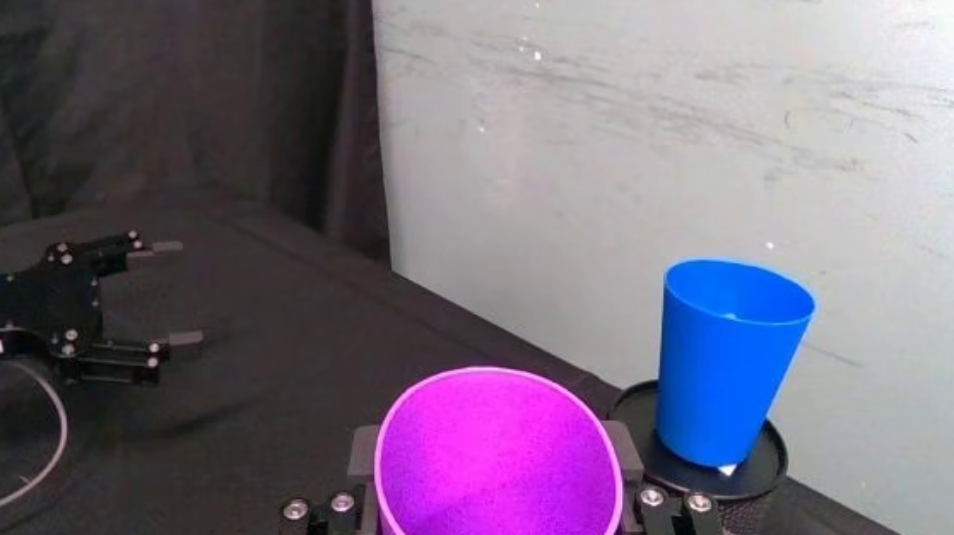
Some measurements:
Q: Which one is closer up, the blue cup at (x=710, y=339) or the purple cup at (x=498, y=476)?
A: the purple cup
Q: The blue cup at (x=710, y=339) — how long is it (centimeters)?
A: ~9.5 cm
